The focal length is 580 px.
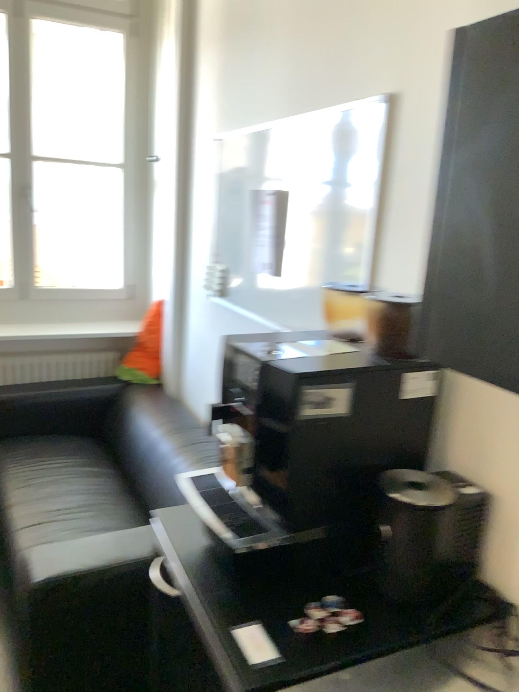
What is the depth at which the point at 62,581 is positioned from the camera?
155 centimetres

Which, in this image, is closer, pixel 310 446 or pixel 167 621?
pixel 310 446

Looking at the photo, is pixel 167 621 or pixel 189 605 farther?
pixel 167 621

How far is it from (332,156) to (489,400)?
80 cm

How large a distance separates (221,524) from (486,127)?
85 centimetres

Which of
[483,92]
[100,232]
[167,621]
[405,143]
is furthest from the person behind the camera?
[100,232]

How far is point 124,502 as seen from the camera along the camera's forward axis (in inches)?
95.0

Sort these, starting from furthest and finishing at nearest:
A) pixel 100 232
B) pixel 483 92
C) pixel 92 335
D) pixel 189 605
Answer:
pixel 100 232, pixel 92 335, pixel 189 605, pixel 483 92

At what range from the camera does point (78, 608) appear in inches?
62.2

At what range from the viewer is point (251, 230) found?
2.06 metres

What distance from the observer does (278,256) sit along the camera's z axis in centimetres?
190

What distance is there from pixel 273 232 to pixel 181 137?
1.14 m

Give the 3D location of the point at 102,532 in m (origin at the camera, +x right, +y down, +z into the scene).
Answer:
(-0.49, 0.61, 1.83)

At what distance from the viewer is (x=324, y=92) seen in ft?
5.37

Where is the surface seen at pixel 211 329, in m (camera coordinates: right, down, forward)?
(-0.20, -0.04, 2.49)

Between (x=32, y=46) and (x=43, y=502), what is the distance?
7.86 ft

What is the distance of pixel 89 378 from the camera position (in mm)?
3361

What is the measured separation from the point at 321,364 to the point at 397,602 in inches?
18.6

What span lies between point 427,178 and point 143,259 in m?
2.52

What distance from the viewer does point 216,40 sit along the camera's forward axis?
93.4 inches

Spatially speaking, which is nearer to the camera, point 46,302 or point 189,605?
point 189,605

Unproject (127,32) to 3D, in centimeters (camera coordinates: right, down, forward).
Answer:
(-74, -172, 325)

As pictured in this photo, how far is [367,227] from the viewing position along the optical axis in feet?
4.84
